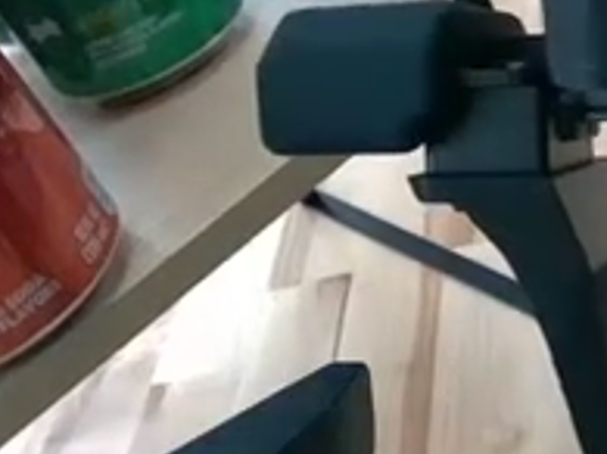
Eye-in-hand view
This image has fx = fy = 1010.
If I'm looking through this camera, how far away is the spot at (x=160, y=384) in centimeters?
45.8 cm.

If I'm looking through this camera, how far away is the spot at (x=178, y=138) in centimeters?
29.8 cm.

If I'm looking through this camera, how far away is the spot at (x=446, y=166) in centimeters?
18.3 cm.

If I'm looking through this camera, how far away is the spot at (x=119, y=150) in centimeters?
30.6 cm.

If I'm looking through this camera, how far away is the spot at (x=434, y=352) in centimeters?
39.9 cm.

